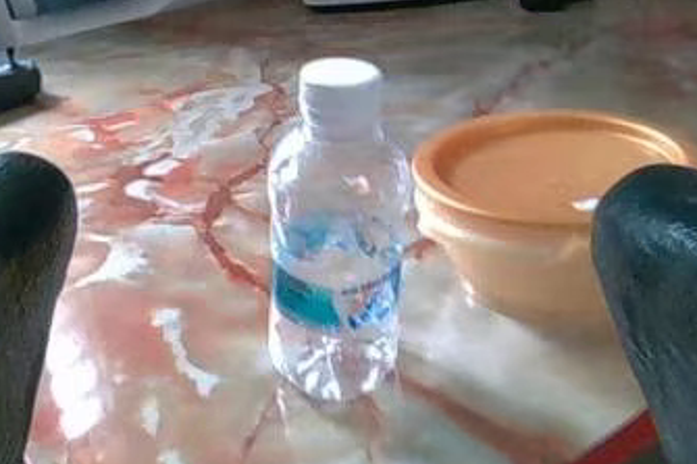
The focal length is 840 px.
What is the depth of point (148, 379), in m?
0.352
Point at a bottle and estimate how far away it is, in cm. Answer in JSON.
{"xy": [340, 179], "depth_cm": 29.5}
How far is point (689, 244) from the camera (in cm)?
8.2
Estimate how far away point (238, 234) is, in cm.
47.0
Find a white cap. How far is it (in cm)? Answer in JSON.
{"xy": [340, 86], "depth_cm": 28.6}
